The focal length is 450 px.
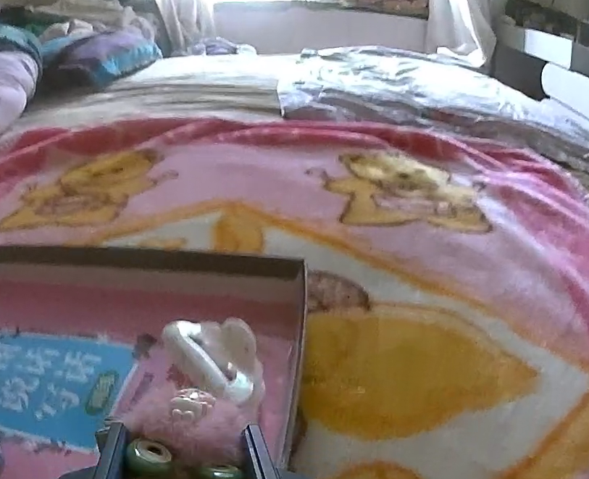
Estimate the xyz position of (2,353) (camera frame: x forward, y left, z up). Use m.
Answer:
(0.248, 0.197, -0.073)

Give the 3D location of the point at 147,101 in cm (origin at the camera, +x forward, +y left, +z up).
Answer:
(96.3, 32.0, 33.2)

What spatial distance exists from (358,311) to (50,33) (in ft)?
6.039

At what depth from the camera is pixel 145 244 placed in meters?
0.377

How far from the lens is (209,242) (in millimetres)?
385

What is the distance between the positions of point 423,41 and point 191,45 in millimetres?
1408

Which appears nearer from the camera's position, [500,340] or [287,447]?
[287,447]

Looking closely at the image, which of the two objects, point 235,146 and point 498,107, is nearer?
point 235,146

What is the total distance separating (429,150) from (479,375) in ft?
1.373

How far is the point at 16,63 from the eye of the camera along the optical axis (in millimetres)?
889

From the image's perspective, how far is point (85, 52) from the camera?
115.2 centimetres

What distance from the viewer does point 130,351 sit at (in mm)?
261

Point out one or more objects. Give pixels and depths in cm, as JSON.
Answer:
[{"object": "blue card", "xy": [44, 389], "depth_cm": 22.6}]

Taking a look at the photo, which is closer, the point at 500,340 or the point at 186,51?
the point at 500,340

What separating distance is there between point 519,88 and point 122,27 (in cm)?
210.5

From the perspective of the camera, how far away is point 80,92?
3.666 feet

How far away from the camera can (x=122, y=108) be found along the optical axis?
2.997 feet

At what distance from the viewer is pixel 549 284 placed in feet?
1.154
